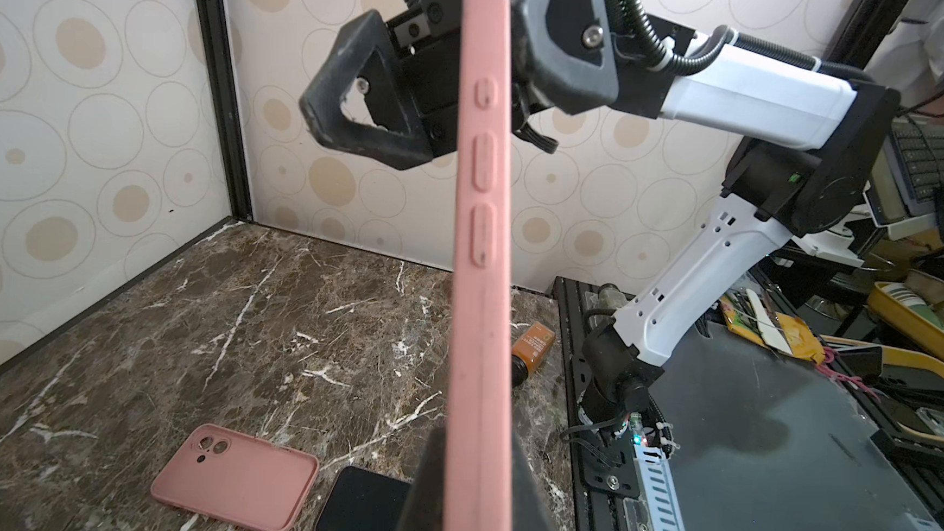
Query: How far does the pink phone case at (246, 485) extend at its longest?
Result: 0.152 m
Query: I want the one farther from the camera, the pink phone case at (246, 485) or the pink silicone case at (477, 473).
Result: The pink phone case
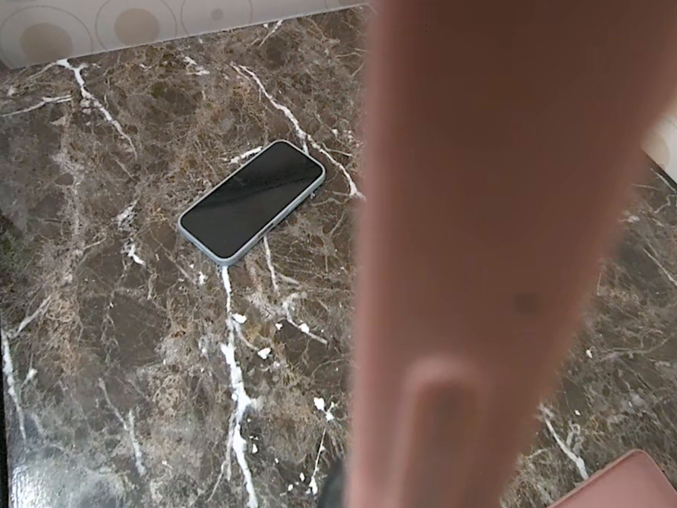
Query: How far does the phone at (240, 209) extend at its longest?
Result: 0.151 m
